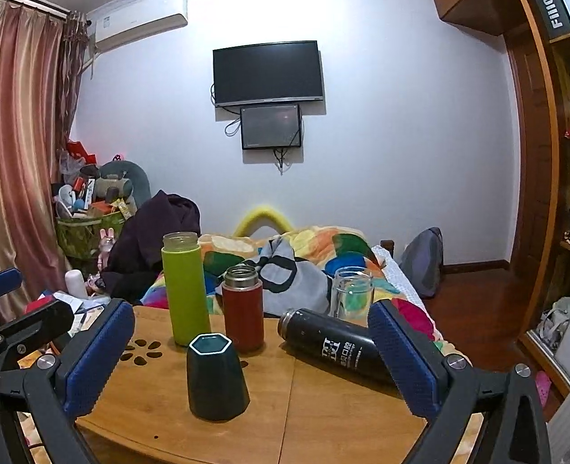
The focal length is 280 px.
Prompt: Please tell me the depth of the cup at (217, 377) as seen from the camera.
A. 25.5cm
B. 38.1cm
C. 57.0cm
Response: A. 25.5cm

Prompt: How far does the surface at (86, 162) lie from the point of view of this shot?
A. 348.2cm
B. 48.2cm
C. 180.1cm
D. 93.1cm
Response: C. 180.1cm

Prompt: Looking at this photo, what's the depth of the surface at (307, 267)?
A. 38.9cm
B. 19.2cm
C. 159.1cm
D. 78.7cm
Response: D. 78.7cm

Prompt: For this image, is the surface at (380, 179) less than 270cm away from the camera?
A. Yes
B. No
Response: A. Yes

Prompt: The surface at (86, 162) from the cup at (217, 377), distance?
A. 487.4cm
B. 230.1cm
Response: B. 230.1cm

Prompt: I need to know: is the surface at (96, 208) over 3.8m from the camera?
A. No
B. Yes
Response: A. No

